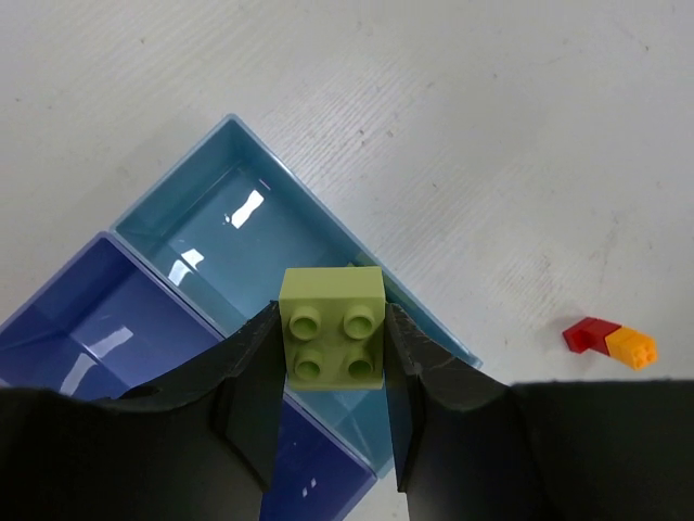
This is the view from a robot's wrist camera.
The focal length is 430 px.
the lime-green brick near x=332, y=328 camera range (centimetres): 13
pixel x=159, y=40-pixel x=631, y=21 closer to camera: pixel x=159, y=40
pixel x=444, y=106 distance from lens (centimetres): 28
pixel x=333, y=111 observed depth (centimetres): 27
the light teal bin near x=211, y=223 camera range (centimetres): 25
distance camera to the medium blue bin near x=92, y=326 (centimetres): 24
